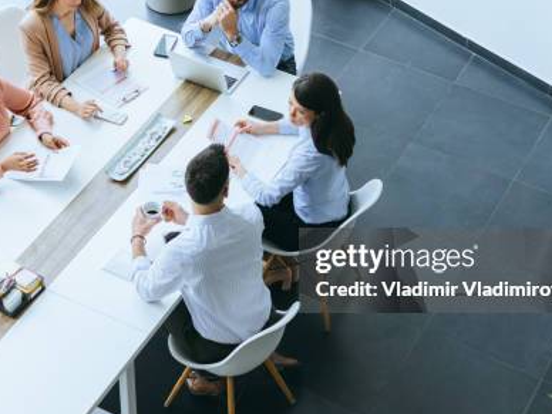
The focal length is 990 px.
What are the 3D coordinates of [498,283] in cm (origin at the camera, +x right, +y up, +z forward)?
(109, -38, 496)

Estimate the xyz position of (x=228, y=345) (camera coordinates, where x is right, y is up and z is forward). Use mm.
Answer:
(-185, -533, 3858)

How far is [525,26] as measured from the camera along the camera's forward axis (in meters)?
5.86

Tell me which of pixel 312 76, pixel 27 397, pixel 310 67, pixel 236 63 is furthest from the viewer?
pixel 310 67

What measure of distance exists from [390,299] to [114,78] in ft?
5.54

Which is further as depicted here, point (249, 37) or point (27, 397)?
point (249, 37)

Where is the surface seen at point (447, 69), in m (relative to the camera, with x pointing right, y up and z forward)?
(1.05, 0.84, 6.11)

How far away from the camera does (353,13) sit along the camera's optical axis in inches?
254

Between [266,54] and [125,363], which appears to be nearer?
[125,363]

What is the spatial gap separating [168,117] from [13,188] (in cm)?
79

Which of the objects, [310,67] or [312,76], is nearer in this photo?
[312,76]

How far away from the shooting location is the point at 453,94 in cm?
594

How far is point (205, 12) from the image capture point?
4.88 metres

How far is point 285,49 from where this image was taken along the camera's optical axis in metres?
4.81

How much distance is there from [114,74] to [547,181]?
2.42 m

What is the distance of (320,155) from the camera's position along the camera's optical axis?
13.3 ft

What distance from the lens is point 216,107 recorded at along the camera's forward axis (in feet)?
14.7

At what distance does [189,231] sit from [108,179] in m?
0.78

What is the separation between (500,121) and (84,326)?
3.11 meters

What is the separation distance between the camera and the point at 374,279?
16.2 feet

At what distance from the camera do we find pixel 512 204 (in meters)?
5.31

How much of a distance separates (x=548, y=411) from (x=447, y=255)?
3.27 feet

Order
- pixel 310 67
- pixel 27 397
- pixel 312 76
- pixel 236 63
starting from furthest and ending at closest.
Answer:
1. pixel 310 67
2. pixel 236 63
3. pixel 312 76
4. pixel 27 397
